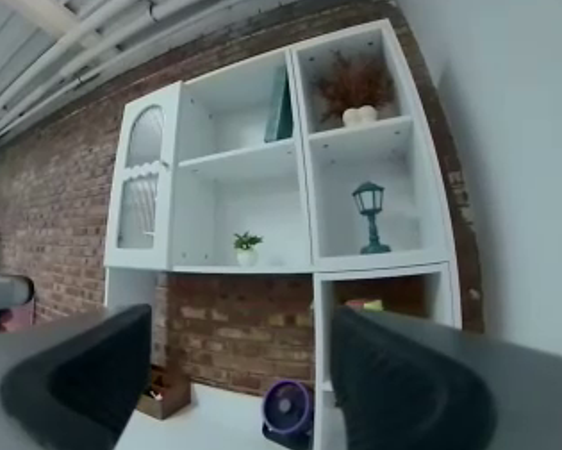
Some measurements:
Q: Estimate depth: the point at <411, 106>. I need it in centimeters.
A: 59.3 cm
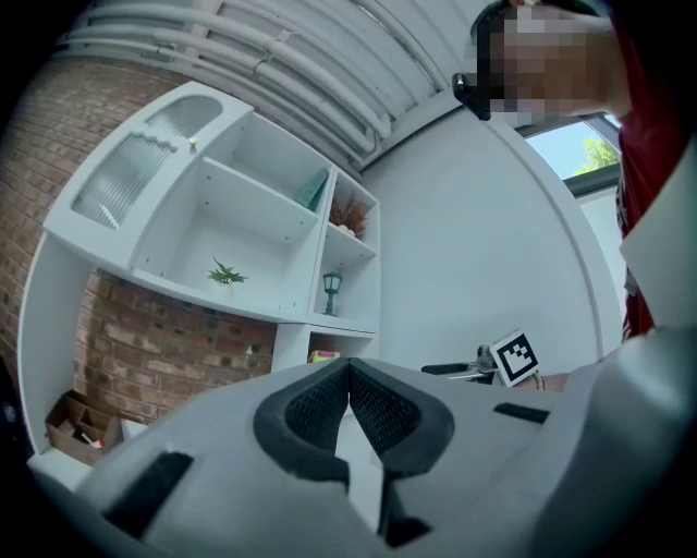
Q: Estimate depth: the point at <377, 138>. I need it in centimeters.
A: 110.3 cm
